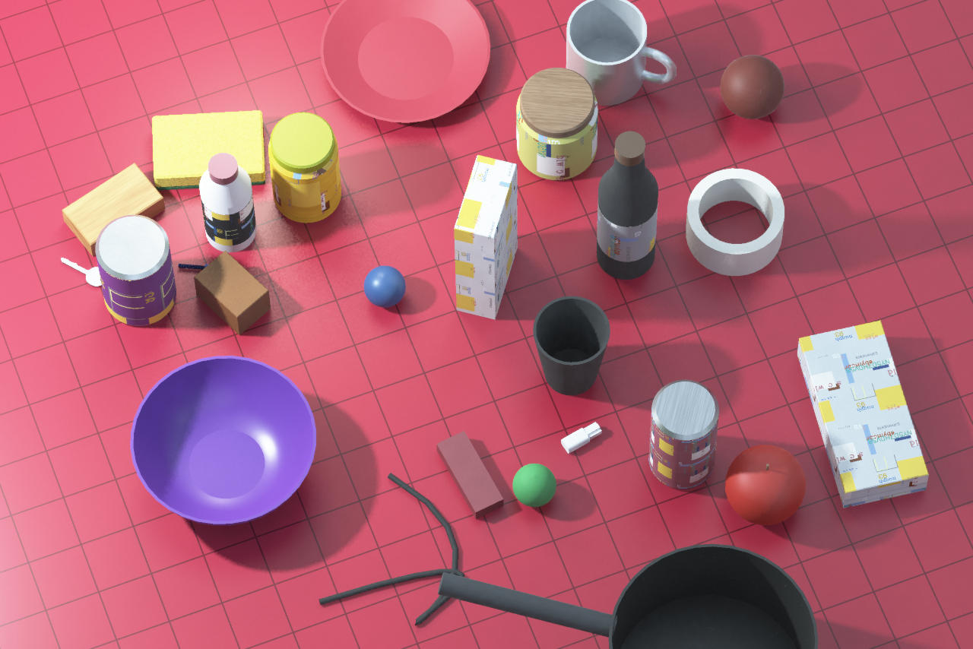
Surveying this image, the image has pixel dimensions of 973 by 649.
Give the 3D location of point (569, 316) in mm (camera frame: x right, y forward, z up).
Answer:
(83, 4499, 8)

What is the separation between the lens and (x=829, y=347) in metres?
4.508

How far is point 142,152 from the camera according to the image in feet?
15.283

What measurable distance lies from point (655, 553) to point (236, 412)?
0.445m

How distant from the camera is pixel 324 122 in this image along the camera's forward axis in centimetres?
453.5

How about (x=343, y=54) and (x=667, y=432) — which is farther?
(x=343, y=54)

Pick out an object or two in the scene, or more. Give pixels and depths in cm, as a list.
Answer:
- ball (385, 286): 454.0 cm

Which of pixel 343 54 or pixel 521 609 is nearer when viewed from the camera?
pixel 521 609

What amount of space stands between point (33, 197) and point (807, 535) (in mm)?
876

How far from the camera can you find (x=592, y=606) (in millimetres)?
4424

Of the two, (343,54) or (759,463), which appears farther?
(343,54)

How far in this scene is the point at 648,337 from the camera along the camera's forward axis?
455.7cm

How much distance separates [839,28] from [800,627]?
0.711 m

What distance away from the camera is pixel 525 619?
173.95 inches

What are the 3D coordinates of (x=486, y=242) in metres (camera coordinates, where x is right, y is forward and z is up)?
(0.000, 4.419, 0.081)

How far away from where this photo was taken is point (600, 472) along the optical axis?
448.9cm

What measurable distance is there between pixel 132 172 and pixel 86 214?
0.067 m

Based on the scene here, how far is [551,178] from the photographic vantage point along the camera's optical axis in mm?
4631
